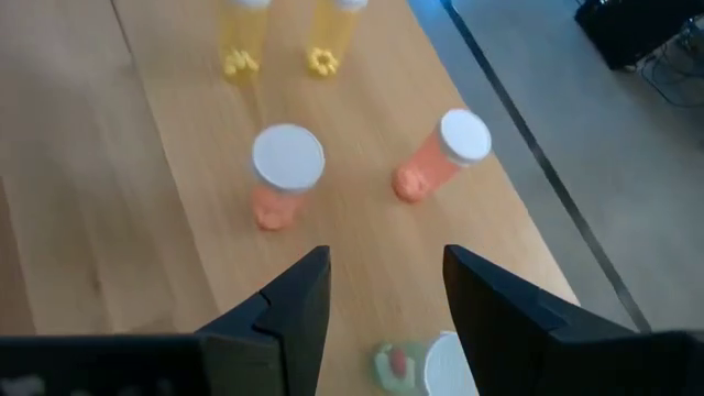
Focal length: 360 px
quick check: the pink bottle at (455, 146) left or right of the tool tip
right
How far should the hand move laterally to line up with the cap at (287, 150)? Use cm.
left by 3.7
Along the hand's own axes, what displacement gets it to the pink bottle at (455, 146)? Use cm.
right by 3.2, then up by 2.2, then forward by 6.1
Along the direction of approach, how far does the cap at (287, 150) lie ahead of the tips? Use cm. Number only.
3.3
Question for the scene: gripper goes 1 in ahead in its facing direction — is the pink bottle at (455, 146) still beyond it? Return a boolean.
True
